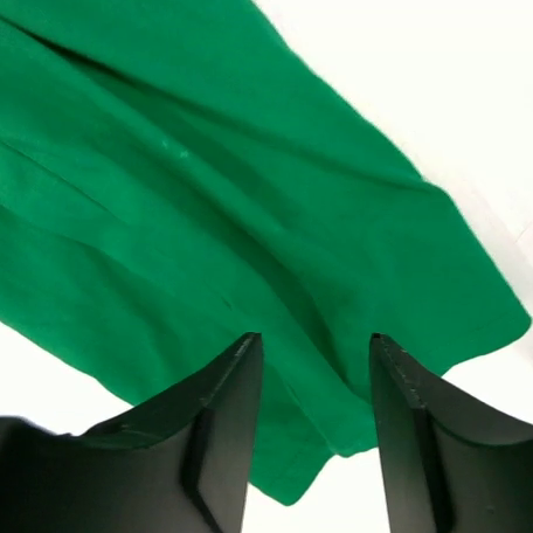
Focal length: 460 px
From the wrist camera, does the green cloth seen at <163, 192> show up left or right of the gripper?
Left, no doubt.
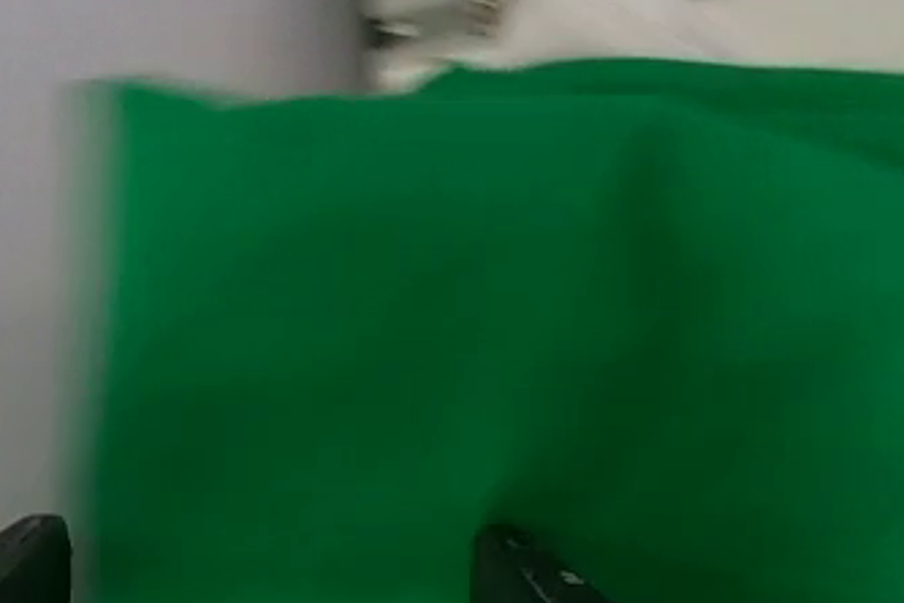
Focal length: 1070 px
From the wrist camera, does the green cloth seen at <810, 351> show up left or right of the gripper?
Right, no doubt.
